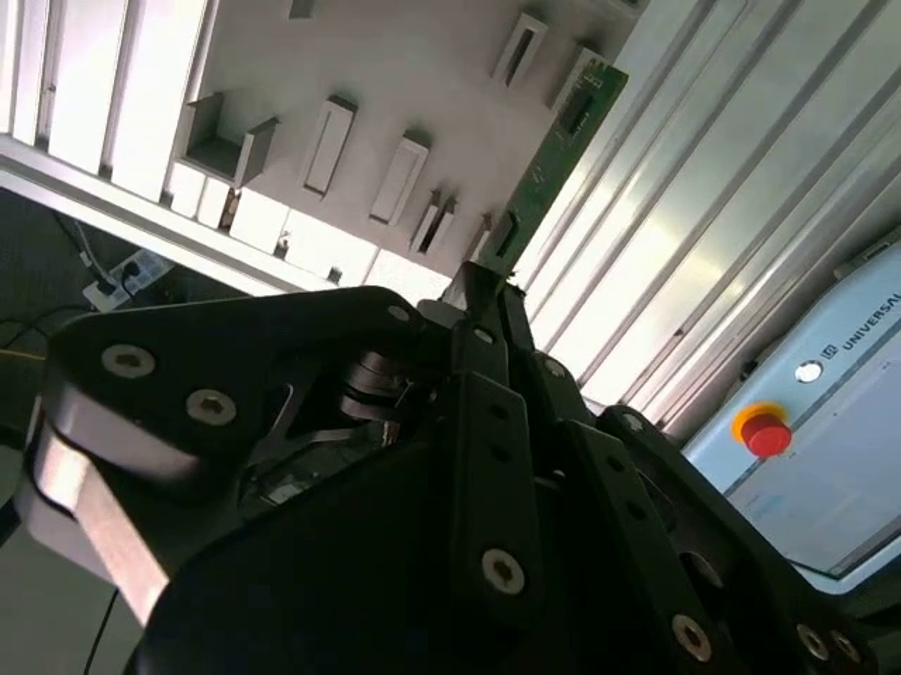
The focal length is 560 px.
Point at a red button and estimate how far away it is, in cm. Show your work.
Position in the image: (765, 435)
Edges: (756, 415), (776, 454)
Apparent span = √((776 − 756)² + (454 − 415)²) = 44 px
Real span ≈ 2.9 cm
Distance = focal length × real span ÷ apparent span = 560 × 2.9 ÷ 44 = 36.9 cm
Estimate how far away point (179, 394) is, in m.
0.071
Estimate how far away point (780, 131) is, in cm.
32.9
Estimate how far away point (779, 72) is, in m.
0.313
